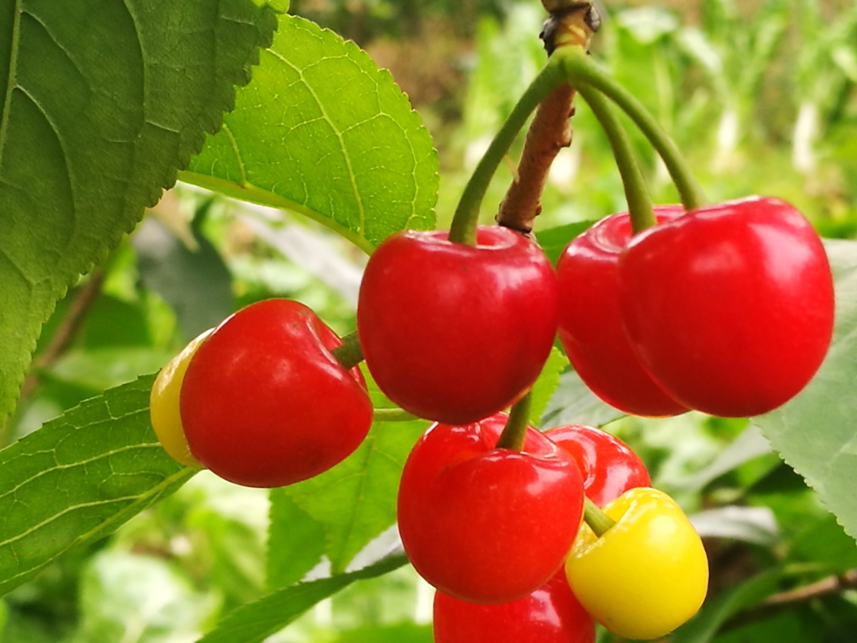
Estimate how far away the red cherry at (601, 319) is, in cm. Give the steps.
Endpoints: (597, 221), (655, 417)
Actual size ≈ 2.0 cm
Size in the image = √((655 − 597)² + (417 − 221)²) = 204 px
Focal length ≈ 1870 px
Depth = focal length × actual size / size in the image = 1870 × 2.0 / 204 = 18.3 cm
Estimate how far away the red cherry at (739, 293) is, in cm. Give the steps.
Endpoints: (725, 201), (725, 417)
Actual size ≈ 2.0 cm
Size in the image = 417 − 201 = 216 px
Depth = focal length × actual size / size in the image = 1870 × 2.0 / 216 = 17.3 cm
